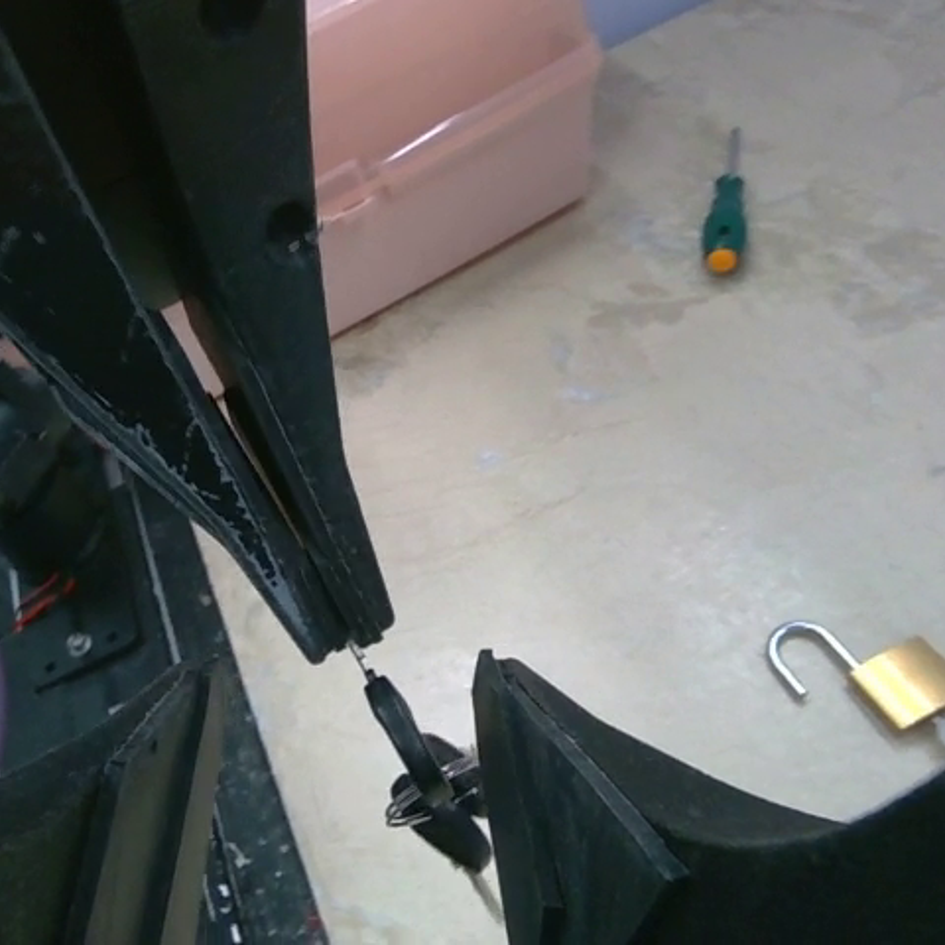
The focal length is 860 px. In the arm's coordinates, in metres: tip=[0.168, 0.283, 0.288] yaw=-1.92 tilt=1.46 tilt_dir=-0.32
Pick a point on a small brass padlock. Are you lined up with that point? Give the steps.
Small brass padlock: at (906, 680)
Spot straight below the gripper: (537, 918)
Offset right in the picture ~ 0.170 m
Offset up in the picture ~ 0.081 m
Picture right, in the arm's axes = (cos(yaw), sin(yaw)) = (cos(-1.92), sin(-1.92)) = (-0.342, -0.940)
Picture up, in the arm's axes = (-sin(yaw), cos(yaw)) = (0.940, -0.342)
Move = offset right * picture right + offset up * picture up = 0.170 * (-0.342, -0.940) + 0.081 * (0.940, -0.342) = (0.018, -0.188) m
Goal = tip + move = (0.168, 0.283) + (0.018, -0.188) = (0.186, 0.095) m
Distance to move = sqrt(0.018**2 + (-0.188)**2) = 0.189 m
Lined up (within 0.02 m)? 0.189 >= 0.02, so no
